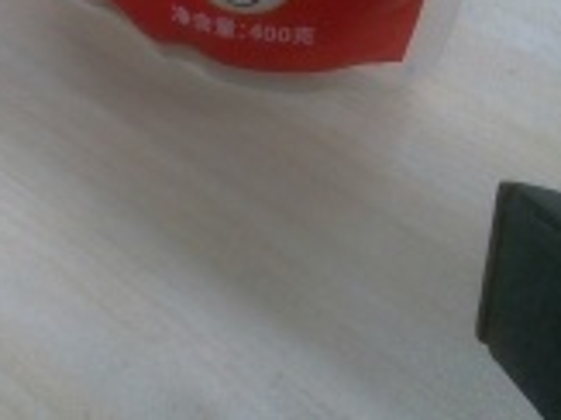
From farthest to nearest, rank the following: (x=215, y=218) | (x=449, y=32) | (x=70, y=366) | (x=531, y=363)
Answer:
1. (x=449, y=32)
2. (x=215, y=218)
3. (x=70, y=366)
4. (x=531, y=363)

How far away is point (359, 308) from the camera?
6.00 inches

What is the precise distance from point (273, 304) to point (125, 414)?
3.6 cm

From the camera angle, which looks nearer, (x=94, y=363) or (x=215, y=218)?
(x=94, y=363)

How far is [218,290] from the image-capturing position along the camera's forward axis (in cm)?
15.1

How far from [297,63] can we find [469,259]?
0.06 m

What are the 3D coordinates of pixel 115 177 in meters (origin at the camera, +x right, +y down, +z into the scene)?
(-0.037, -0.007, 0.163)

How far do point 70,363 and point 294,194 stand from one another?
60 mm

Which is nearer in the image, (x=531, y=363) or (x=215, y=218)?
(x=531, y=363)

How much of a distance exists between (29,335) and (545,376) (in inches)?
3.65

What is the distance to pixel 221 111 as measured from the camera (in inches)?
6.92

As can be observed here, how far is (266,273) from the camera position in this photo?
154 mm

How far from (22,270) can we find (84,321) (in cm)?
1.8

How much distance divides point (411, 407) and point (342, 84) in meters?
0.08

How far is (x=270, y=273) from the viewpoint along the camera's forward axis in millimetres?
155

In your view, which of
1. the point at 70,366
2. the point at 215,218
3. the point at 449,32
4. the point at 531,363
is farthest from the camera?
the point at 449,32

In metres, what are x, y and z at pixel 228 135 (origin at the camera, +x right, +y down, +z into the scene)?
(-0.012, -0.017, 0.172)

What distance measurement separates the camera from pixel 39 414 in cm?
13.3

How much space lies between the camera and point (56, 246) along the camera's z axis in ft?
0.50

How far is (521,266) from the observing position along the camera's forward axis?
95 mm

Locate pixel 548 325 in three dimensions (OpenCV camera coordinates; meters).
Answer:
(0.029, 0.013, 0.090)

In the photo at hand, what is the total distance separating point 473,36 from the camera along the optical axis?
19.7cm
